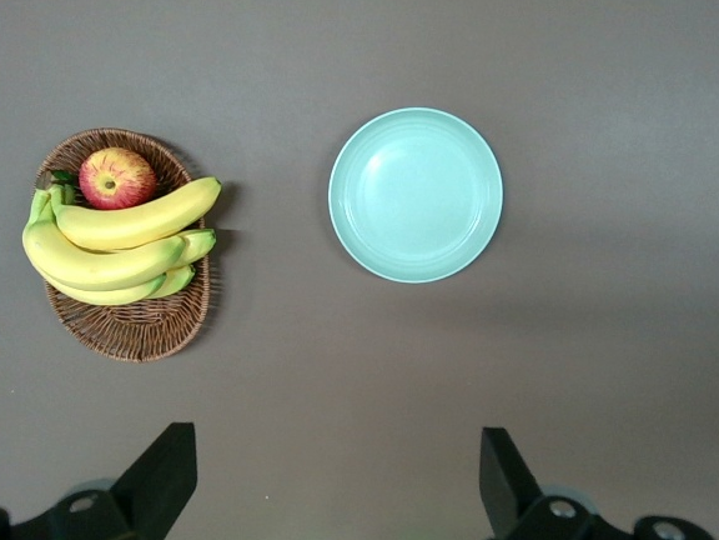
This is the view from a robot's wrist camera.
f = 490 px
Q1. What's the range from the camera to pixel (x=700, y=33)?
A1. I'd say 52.1 centimeters.

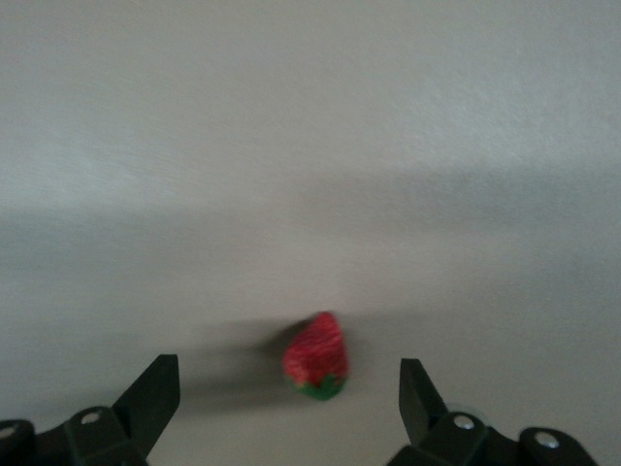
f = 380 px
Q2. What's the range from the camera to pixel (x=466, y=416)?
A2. I'd say 10.6 centimeters.

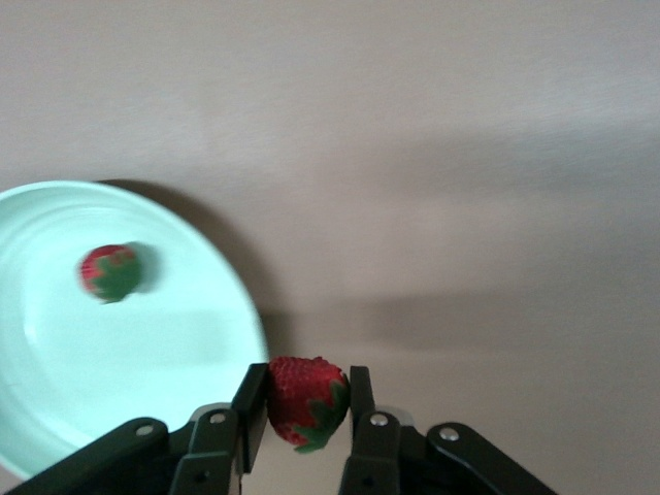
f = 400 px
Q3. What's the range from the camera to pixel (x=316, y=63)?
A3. I'd say 20.1 centimeters.

